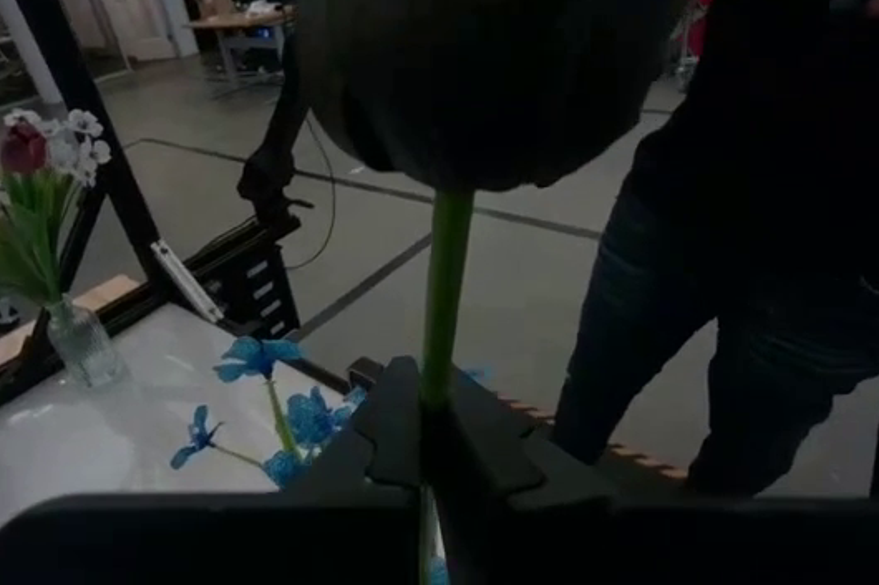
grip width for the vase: 6.4 centimetres
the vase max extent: 12.7 centimetres
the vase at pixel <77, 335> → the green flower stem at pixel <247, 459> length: 29.8 centimetres
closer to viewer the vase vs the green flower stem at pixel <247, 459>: the green flower stem
